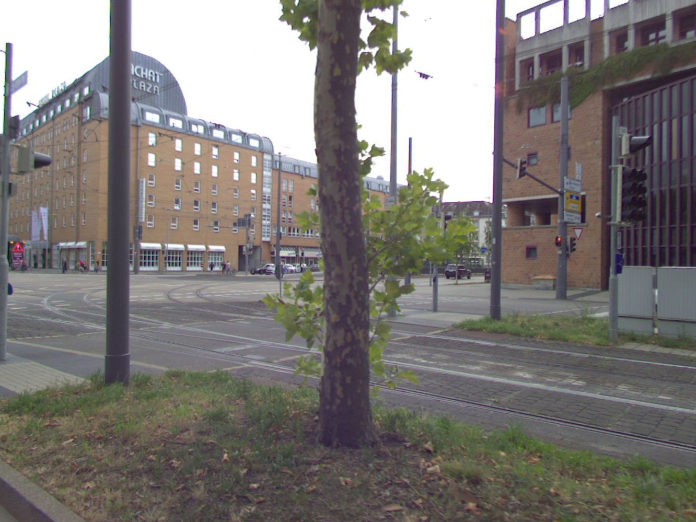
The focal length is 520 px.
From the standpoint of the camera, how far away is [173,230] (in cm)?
7322

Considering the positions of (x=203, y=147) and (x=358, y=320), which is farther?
(x=203, y=147)

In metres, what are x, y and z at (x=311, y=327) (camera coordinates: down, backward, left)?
(1.58, -12.69, 0.93)

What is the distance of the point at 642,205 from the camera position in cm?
1099

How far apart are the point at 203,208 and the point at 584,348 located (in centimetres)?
7281

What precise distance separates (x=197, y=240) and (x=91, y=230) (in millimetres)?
15634

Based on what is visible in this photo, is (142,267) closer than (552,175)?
No

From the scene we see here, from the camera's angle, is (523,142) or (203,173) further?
(203,173)

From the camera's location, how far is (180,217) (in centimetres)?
7400

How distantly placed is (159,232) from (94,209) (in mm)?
9526

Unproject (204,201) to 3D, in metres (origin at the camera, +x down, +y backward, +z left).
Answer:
(-8.77, -77.44, 21.95)

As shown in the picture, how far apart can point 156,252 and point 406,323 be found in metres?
64.3

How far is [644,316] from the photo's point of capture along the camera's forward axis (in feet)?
38.4

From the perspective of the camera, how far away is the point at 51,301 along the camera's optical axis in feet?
62.6

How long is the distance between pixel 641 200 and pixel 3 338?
41.4 ft

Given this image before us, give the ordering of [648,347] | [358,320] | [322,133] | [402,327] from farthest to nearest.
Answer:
[358,320], [402,327], [648,347], [322,133]

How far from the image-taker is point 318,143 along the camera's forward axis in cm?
333

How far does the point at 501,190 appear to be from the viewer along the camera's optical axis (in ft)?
133

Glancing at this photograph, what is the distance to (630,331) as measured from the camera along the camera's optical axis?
11849mm

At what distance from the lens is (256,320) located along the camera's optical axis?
46.5ft

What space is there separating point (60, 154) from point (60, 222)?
9850mm

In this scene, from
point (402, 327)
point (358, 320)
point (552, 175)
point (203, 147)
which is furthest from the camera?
point (203, 147)

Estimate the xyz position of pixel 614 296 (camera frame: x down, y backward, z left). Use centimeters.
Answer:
(70, -1102, -537)
